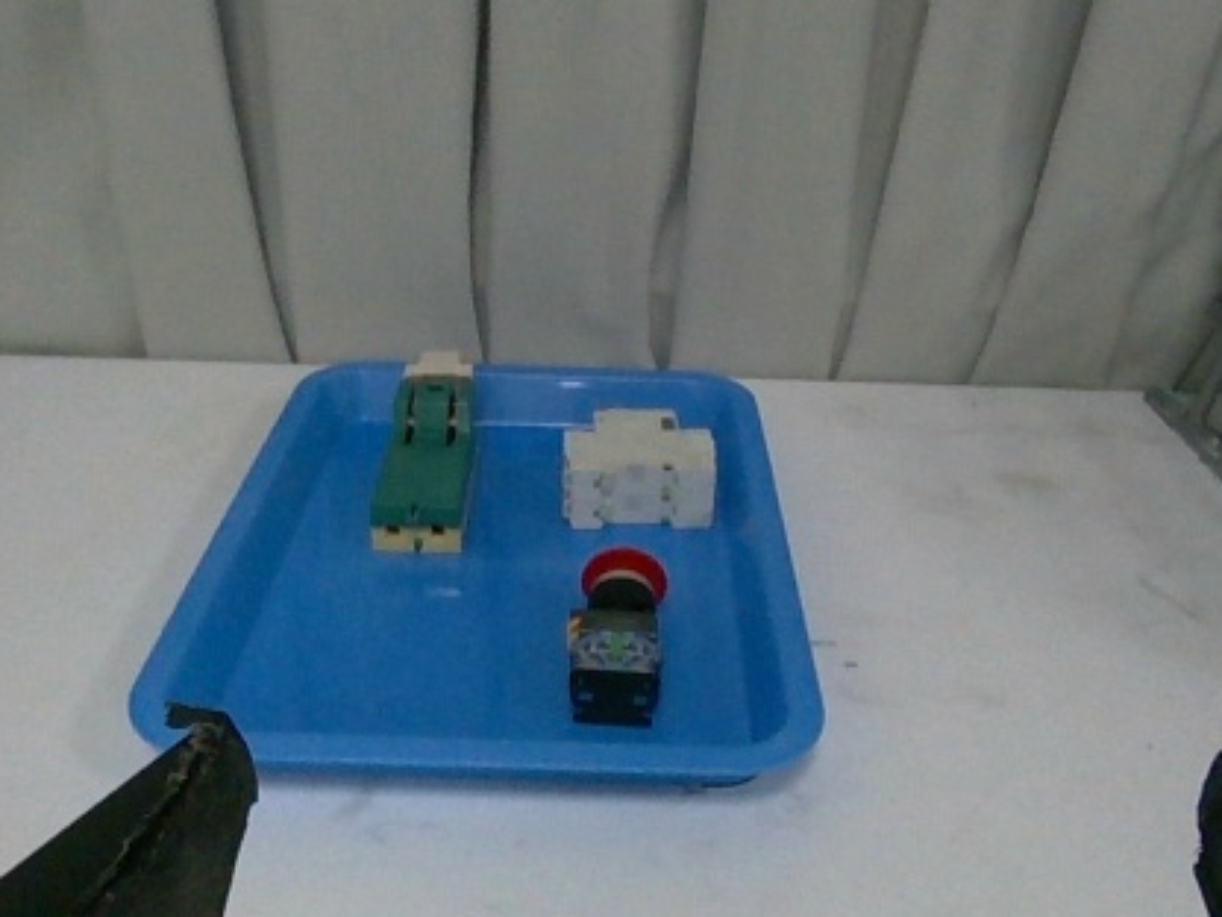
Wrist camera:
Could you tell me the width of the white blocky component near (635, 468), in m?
about 0.075 metres
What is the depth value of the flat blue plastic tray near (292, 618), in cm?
about 53.3 centimetres
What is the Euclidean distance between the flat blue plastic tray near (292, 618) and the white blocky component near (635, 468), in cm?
about 18.0 centimetres
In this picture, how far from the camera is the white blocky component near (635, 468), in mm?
about 585 millimetres
